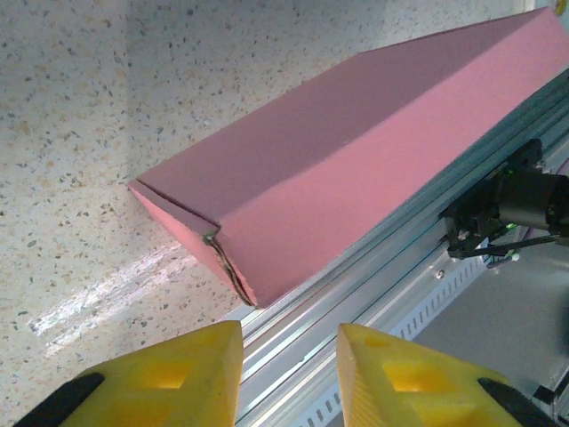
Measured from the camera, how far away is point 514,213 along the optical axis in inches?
15.23

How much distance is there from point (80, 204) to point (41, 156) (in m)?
0.030

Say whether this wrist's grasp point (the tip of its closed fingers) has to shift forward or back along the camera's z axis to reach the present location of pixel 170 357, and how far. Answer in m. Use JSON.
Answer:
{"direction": "back", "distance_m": 0.023}

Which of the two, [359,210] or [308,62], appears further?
[308,62]

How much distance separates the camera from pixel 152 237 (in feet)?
0.701

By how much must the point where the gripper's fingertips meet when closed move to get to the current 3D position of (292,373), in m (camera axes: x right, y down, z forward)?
(0.006, 0.105, 0.206)

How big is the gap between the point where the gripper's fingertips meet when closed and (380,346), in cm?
2.7

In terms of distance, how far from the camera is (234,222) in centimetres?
9.9

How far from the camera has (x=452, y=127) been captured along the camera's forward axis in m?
0.131

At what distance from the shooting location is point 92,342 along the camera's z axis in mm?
206

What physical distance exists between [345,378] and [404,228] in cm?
28.6

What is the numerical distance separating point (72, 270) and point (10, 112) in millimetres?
87

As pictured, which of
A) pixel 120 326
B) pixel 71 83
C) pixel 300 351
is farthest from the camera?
pixel 300 351

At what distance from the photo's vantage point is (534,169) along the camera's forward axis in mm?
456

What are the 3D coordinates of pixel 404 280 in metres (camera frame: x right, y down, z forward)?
(0.124, 0.070, 0.359)

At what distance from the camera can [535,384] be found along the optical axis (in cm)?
64.3

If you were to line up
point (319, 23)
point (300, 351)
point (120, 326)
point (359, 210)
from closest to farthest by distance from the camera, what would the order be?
1. point (359, 210)
2. point (120, 326)
3. point (319, 23)
4. point (300, 351)

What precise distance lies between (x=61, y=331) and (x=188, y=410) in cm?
18.6

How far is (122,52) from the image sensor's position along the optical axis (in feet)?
0.609

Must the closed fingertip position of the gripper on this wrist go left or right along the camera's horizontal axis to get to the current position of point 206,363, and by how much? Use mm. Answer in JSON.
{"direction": "left", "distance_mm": 16}

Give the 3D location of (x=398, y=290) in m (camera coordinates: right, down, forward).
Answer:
(0.118, 0.080, 0.357)

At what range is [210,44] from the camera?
21.0 cm

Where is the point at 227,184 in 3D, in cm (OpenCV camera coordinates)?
(-2.0, -1.0, 12.3)

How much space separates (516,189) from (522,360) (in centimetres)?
37.1

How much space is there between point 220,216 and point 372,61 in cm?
16.5

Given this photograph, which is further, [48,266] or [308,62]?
[308,62]

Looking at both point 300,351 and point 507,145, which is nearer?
point 300,351
